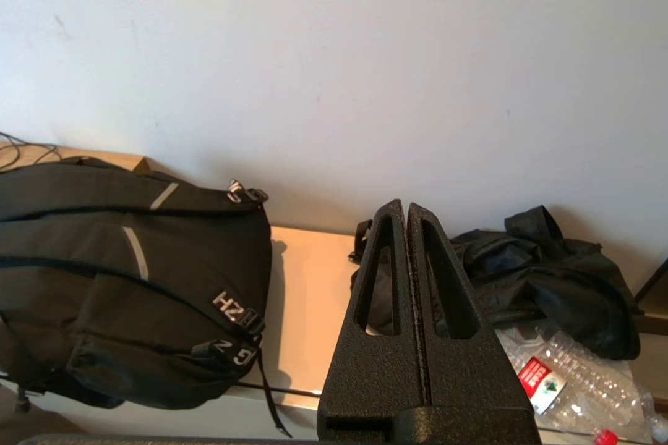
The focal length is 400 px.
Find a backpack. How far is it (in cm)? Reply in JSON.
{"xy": [118, 278], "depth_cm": 45.7}
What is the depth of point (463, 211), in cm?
74.2
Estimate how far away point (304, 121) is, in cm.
64.5
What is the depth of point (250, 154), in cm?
70.9
